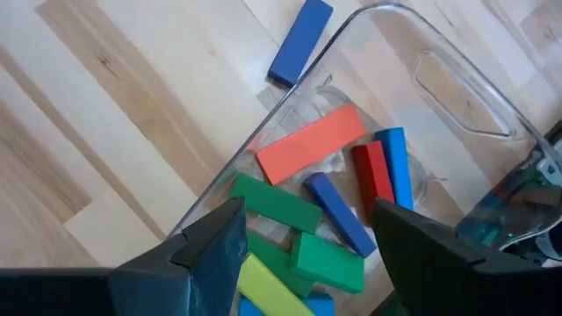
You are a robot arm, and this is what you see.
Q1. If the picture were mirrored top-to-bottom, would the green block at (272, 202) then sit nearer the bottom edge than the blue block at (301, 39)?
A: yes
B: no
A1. B

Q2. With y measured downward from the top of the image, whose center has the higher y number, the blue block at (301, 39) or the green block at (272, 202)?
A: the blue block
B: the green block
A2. B

